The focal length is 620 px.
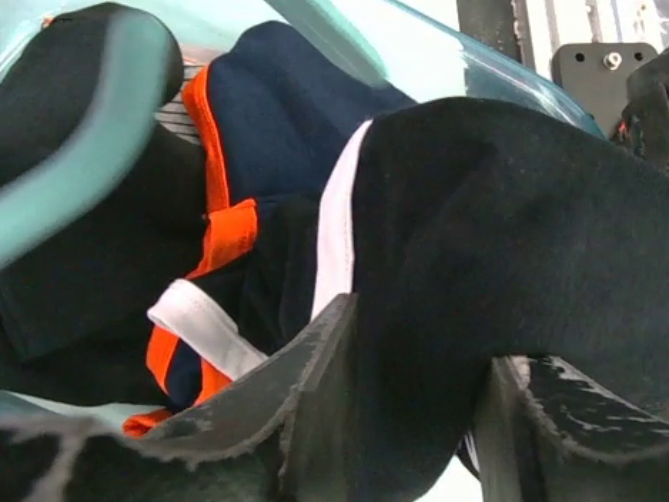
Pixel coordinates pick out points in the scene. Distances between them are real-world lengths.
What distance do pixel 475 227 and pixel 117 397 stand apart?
0.707 feet

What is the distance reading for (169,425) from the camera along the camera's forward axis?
80 millimetres

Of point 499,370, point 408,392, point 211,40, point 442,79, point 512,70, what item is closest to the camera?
point 499,370

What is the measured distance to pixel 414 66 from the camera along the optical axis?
30.0cm

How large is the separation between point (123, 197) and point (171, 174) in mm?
22

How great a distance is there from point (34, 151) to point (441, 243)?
202 mm

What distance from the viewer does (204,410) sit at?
8.5 cm

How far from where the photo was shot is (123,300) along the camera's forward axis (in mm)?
285

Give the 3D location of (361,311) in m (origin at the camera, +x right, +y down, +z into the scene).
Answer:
(0.006, 0.013, 0.137)

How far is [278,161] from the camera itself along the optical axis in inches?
11.02

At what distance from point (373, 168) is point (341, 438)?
6.0 centimetres

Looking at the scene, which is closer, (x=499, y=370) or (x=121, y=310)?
(x=499, y=370)

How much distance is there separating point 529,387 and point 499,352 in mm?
32

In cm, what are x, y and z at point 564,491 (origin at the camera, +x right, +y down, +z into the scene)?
(2.7, 2.9, 7.1)

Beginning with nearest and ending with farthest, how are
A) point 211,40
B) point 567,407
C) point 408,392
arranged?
point 567,407
point 408,392
point 211,40

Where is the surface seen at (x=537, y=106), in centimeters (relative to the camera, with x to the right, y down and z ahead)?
(9.4, -6.8, 27.6)

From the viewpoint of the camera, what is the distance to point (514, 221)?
0.129 m

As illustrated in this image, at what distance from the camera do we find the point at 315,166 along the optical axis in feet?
0.928

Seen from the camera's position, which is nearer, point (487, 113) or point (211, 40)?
point (487, 113)

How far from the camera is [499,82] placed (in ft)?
0.921

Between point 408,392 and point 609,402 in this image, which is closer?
point 609,402

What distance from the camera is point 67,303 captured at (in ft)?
0.914

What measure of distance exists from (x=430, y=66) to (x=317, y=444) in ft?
0.785
